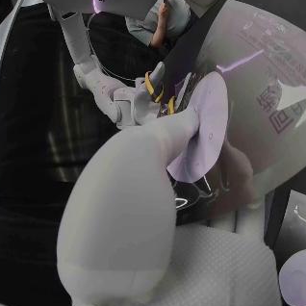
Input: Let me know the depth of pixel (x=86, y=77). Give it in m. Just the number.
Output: 0.392
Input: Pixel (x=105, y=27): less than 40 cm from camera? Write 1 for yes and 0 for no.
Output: 0
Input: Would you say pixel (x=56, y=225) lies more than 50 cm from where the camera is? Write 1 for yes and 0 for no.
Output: 1
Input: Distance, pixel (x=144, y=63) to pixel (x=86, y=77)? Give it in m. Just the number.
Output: 0.830
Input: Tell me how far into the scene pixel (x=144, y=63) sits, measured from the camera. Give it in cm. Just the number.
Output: 108.2
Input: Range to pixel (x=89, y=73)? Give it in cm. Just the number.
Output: 39.2
